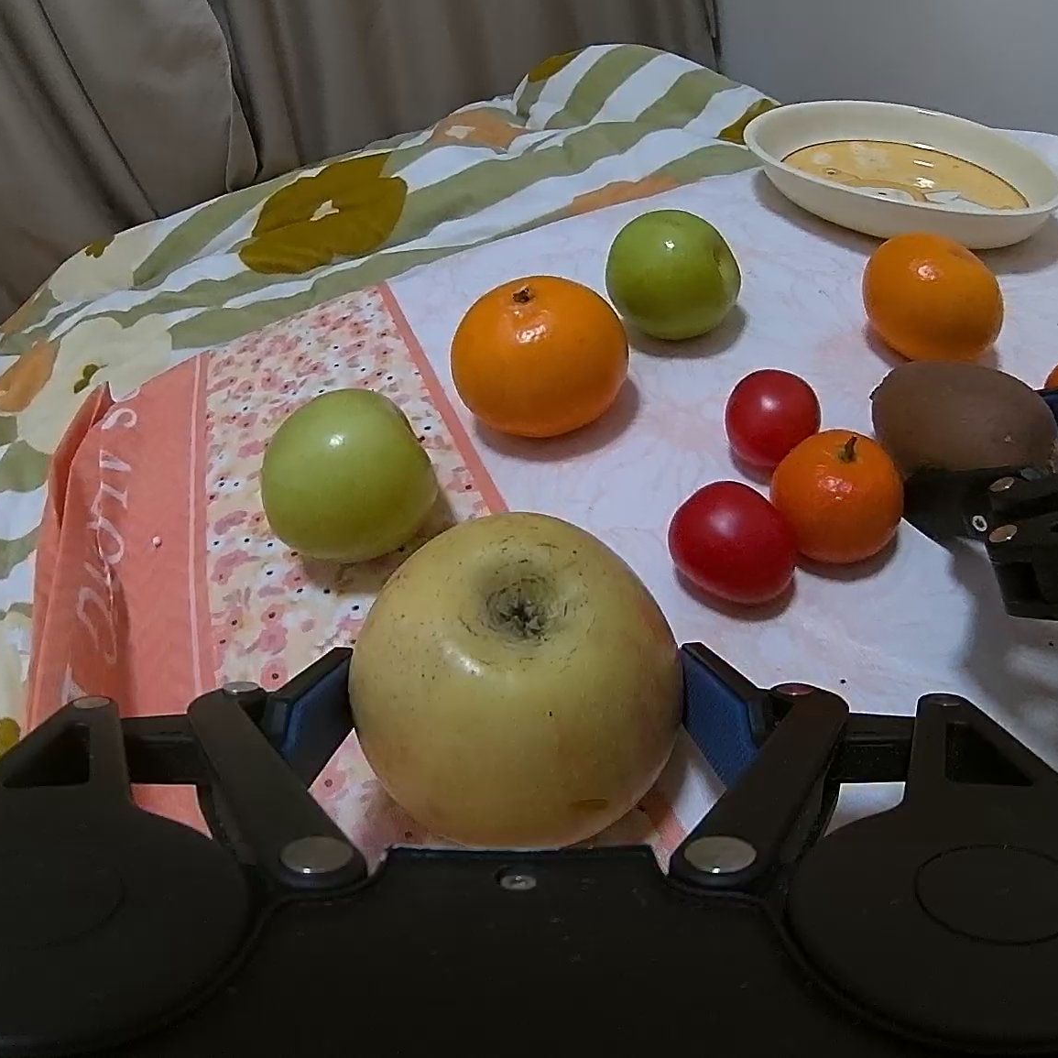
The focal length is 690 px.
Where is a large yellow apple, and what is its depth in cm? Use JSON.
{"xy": [517, 679], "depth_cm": 11.1}
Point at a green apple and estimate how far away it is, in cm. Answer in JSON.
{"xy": [674, 278], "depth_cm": 24.0}
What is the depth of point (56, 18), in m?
0.758
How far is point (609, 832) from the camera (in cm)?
14.6
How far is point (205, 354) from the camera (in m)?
0.351
